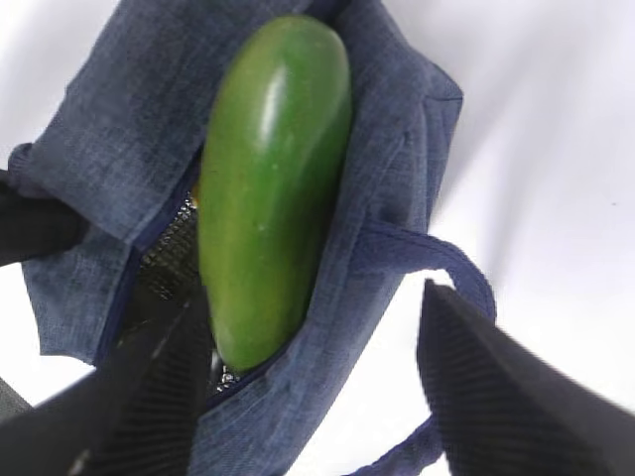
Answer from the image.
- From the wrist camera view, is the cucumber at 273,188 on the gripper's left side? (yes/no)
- Yes
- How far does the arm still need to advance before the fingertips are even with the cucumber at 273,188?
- Approximately 3.2 centimetres
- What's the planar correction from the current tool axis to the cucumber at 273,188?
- Left: 1.1 centimetres and up: 2.4 centimetres
